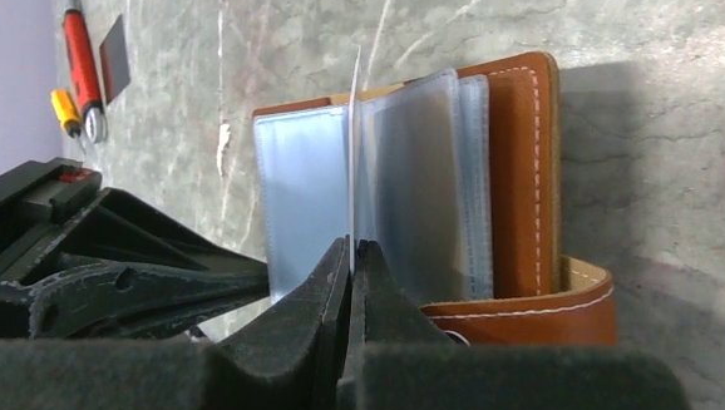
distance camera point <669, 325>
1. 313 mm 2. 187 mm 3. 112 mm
3

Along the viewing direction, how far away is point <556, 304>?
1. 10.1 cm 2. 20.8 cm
1

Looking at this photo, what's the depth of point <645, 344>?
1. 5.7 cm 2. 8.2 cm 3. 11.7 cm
3

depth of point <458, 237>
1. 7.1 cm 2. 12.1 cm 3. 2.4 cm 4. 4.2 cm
2

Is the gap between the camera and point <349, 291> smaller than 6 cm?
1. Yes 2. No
2

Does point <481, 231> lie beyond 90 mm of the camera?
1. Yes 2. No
1

